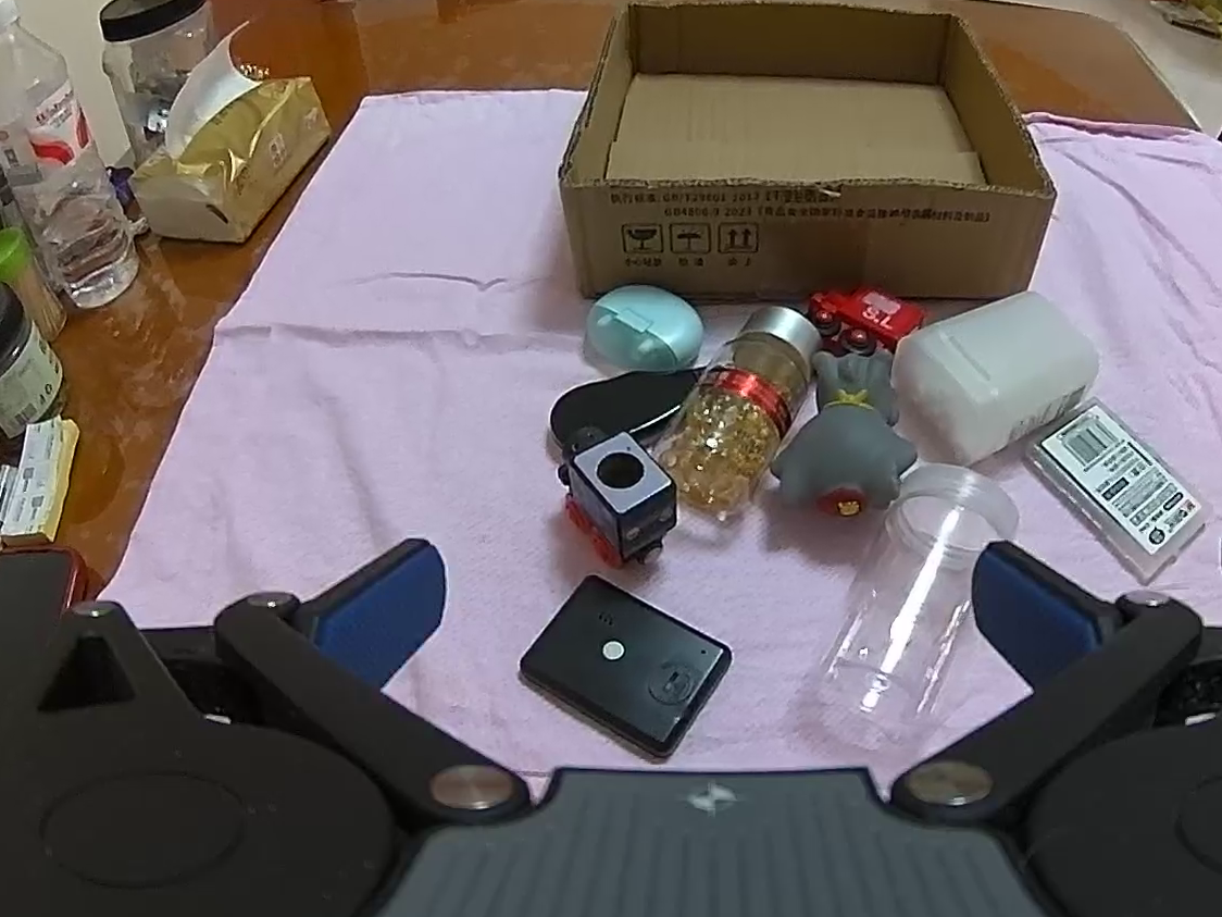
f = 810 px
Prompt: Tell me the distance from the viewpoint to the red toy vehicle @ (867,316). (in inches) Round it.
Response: About 15 in

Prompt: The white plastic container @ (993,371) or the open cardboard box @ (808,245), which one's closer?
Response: The white plastic container

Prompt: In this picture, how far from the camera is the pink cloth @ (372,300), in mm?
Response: About 437 mm

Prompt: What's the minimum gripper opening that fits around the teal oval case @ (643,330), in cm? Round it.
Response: About 6 cm

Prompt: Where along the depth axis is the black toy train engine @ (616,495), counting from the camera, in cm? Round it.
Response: About 29 cm

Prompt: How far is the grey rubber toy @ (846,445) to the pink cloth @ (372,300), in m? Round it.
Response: About 0.28 m

